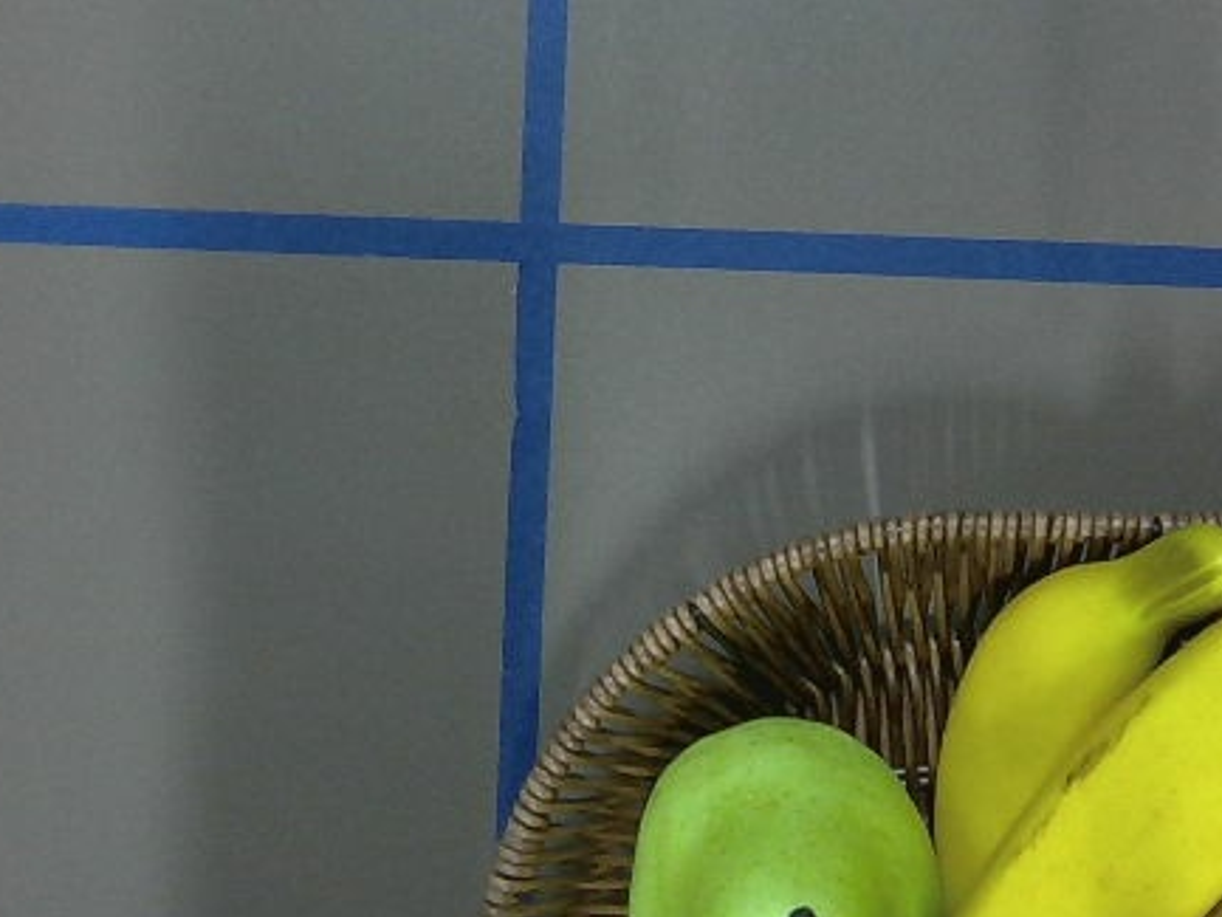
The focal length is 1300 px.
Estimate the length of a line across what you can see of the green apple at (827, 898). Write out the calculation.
Actual size ≈ 6.7 cm
Endpoints: (630, 898), (941, 898)
Size in pixels = 941 − 630 = 311 px
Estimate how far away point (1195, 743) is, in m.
0.244
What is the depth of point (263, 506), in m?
0.335
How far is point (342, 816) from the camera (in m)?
0.338
